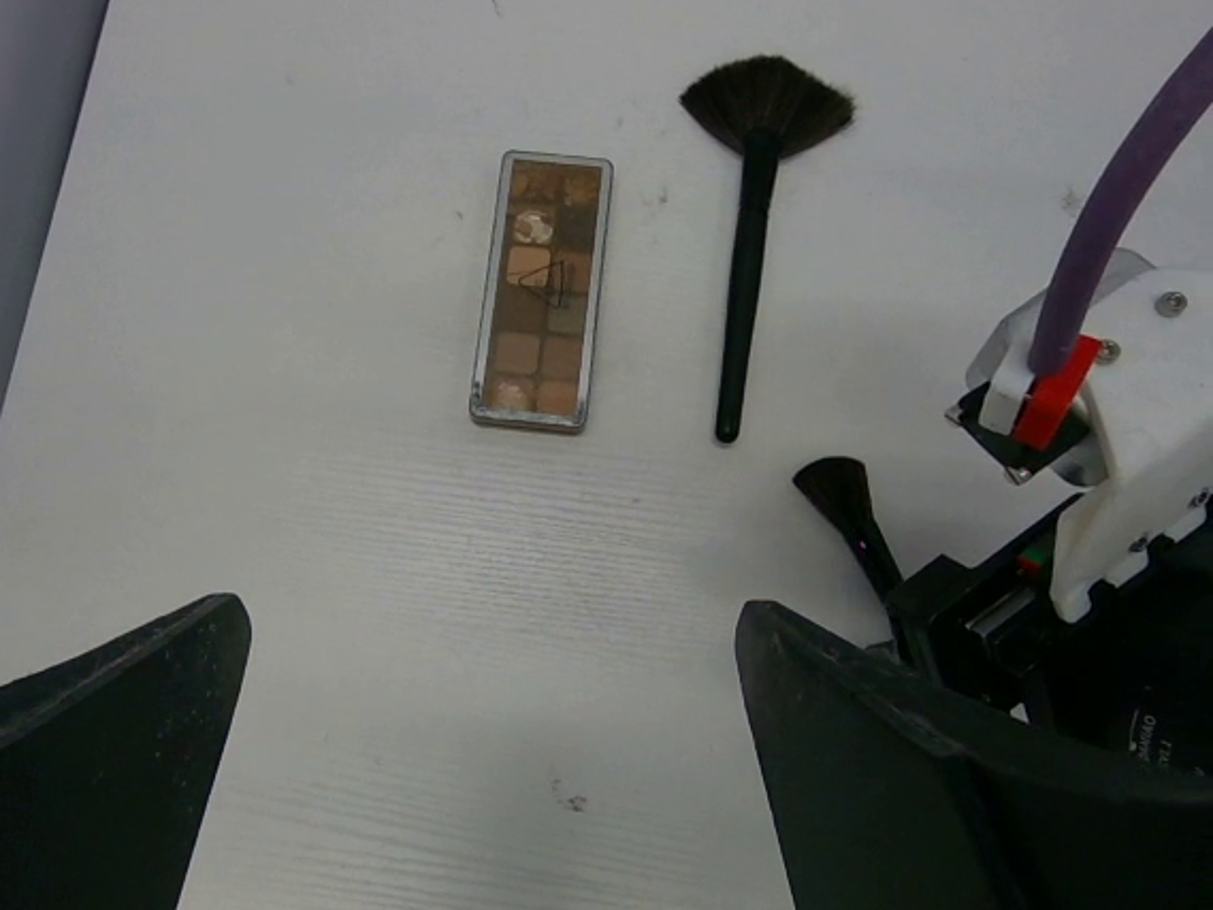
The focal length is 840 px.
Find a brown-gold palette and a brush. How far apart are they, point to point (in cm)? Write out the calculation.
Brown-gold palette: pixel (534, 367), depth ~ 36.7 cm
Brush: pixel (759, 105), depth ~ 38.6 cm
Gap across the image ~ 16.5 cm
Depth gap = 38.6 - 36.7 = 1.9 cm
Straight-line distance = sqrt(gap across the image**2 + depth gap**2) = sqrt(16.5**2 + 1.9**2) = 16.6 cm
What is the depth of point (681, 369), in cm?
37.2
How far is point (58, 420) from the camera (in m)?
0.376
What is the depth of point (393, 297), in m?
0.382
